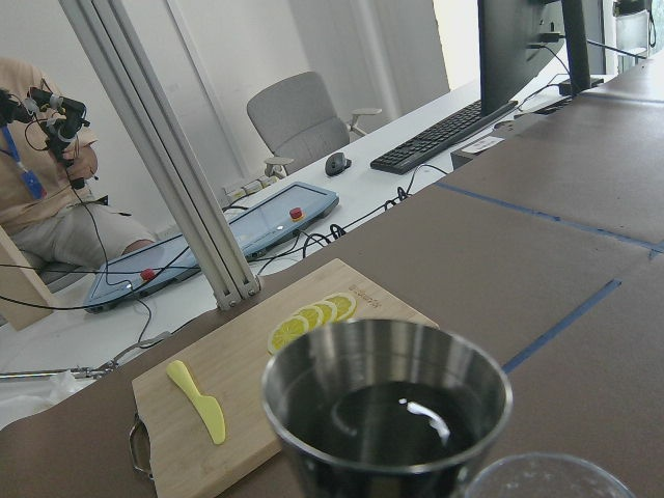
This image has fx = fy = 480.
Is it the spot at (257, 100) or the spot at (276, 249) that's closer to the camera?

Out of the spot at (257, 100) and the spot at (276, 249), closest to the camera is the spot at (276, 249).

Quick one: depth of the spot at (151, 147) (millimeters)? A rough figure will do.

The depth of the spot at (151, 147) is 608 mm.

What is the distance between the camera and the spot at (337, 160) (millimeters)? A rough figure will do.

In camera coordinates, the spot at (337, 160) has a depth of 1390 mm.

Are the camera and the spot at (251, 286) separated by more than 1000 mm? Write 1 for yes and 0 for no.

0

Ranking the spot at (148, 86) and the spot at (99, 282) by distance from the camera, which comes out farther?

Checking the spot at (148, 86) against the spot at (99, 282), the farther from the camera turns out to be the spot at (99, 282).

